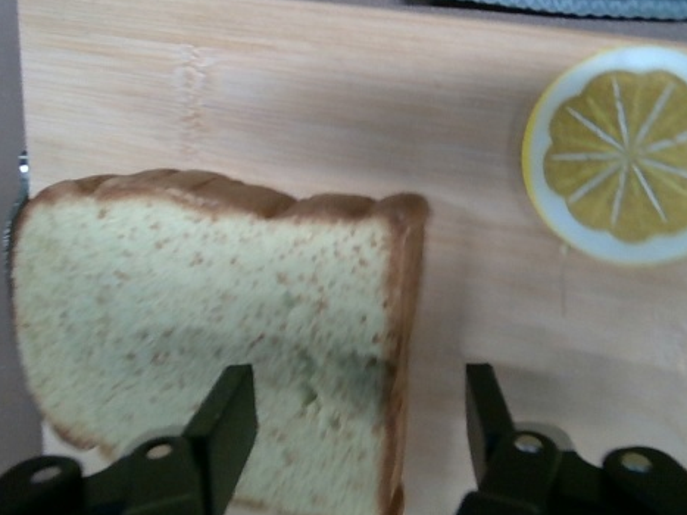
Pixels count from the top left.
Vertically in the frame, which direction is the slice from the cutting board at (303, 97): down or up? Down
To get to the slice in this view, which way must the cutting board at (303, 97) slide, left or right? Left
